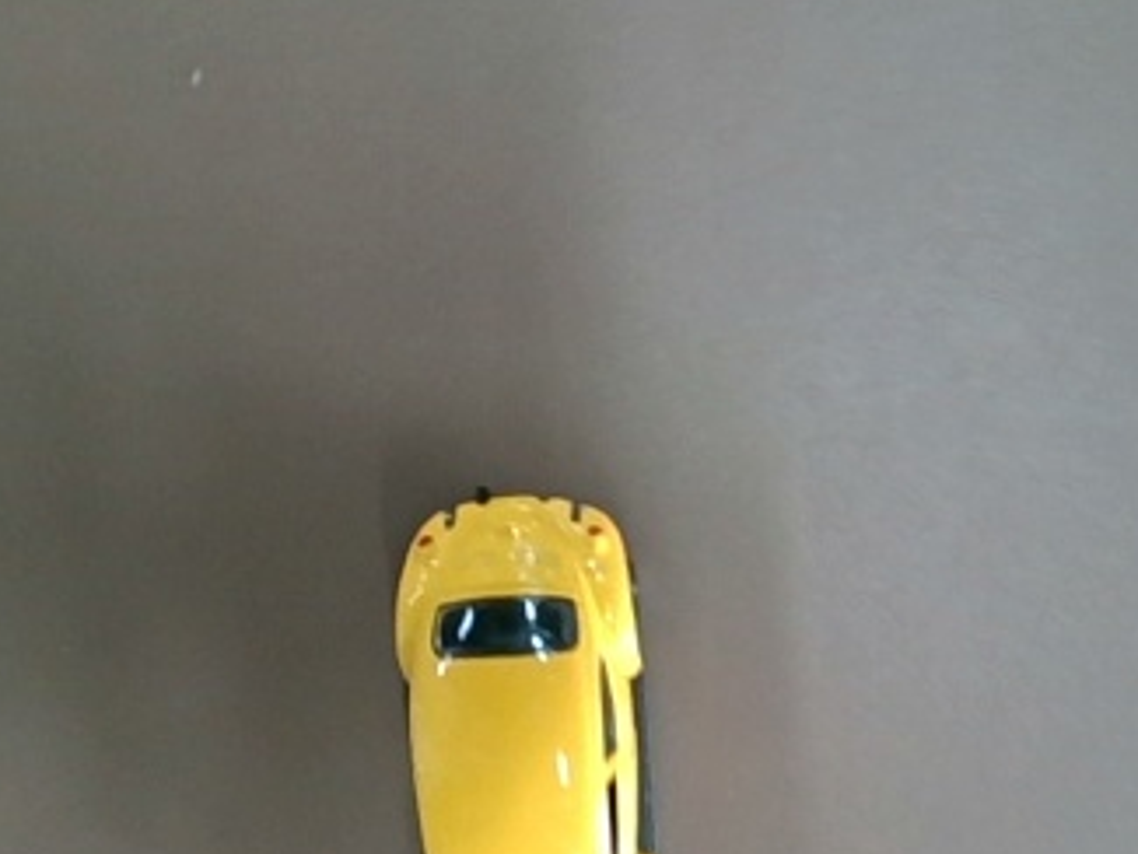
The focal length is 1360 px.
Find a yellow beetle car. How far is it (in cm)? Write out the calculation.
Position in the image: (519, 621)
Opposite edges: (413, 769), (643, 751)
Size in the image = √((643 − 413)² + (769 − 751)²) = 231 px
Physical size ≈ 4.4 cm
Distance = focal length × physical size / size in the image = 1360 × 4.4 / 231 = 25.9 cm
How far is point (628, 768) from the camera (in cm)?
25.8
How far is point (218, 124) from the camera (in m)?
0.266
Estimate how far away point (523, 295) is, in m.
0.269
